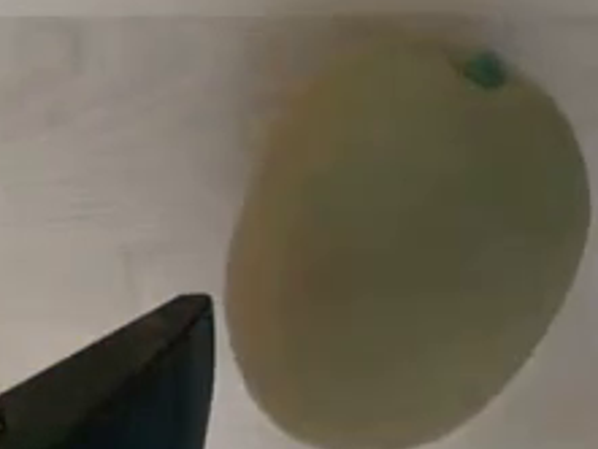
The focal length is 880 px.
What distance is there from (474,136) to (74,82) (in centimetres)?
7.8

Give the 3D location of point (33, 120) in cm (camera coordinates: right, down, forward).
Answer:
(-4.9, -2.0, 16.7)

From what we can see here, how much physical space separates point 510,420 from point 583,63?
0.109 meters

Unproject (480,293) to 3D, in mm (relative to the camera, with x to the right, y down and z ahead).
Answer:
(28, 10, 132)

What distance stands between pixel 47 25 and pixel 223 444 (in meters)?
0.124

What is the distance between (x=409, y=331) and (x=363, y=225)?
0.065ft

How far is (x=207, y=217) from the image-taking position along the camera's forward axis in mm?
184

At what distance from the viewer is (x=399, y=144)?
12.2cm

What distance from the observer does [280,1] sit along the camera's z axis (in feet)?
0.497

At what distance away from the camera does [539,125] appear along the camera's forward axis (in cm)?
12.7

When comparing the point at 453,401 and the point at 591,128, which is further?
the point at 591,128

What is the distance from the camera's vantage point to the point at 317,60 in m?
0.160

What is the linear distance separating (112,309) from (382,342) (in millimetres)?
85

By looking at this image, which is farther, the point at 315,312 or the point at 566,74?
the point at 566,74

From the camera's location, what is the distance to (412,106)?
0.122 metres

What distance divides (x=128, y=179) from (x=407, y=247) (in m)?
0.071

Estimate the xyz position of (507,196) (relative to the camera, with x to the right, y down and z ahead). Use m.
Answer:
(0.030, -0.004, 0.125)

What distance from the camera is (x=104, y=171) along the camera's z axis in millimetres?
175

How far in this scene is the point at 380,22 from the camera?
0.154m

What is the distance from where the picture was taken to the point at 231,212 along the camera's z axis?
18.3 centimetres
